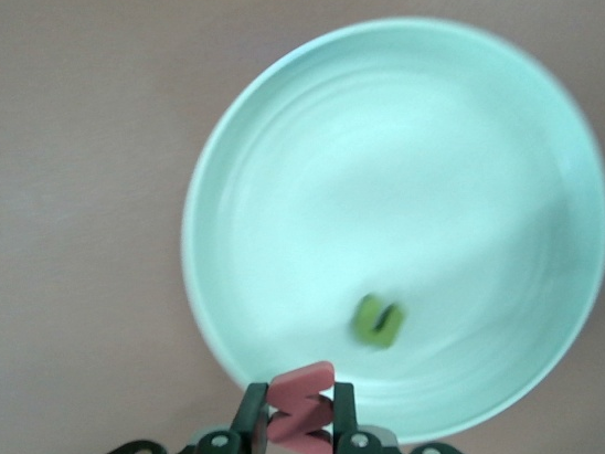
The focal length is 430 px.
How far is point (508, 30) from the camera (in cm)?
20.6
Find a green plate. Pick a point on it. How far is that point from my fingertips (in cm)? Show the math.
Where the fingertips would meet: pixel (302, 410), depth ≈ 16.4 cm
Green plate: pixel (416, 154), depth ≈ 21.1 cm
Forward = object depth − fingertip depth = 21.1 − 16.4 = 4.7 cm
Right of the fingertips ≈ 5.3 cm
Down from the fingertips ≈ -10.9 cm
Total distance = √(forward² + right² + down²) = √(4.7² + 5.3² + (-10.9)²) = 13.0 cm
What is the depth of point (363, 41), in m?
0.183
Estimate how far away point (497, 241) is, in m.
0.221
